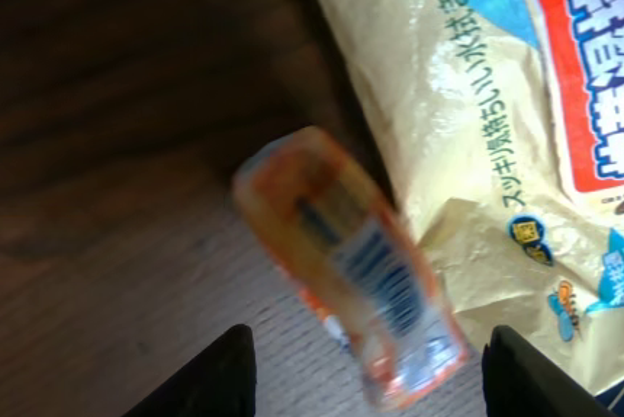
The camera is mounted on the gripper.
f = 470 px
Prompt: How far sideways must you move the gripper to be aligned with the packet at (315,209)? A rough figure will do.
Response: 1 cm left, approximately.

Prompt: Self-check: in my camera frame, up or down to aim at the packet at (315,209)?
Response: Move the hand up.

Prompt: How much distance separates the camera from the packet at (315,209)? A rough figure will do.
Response: Depth: 11 cm.

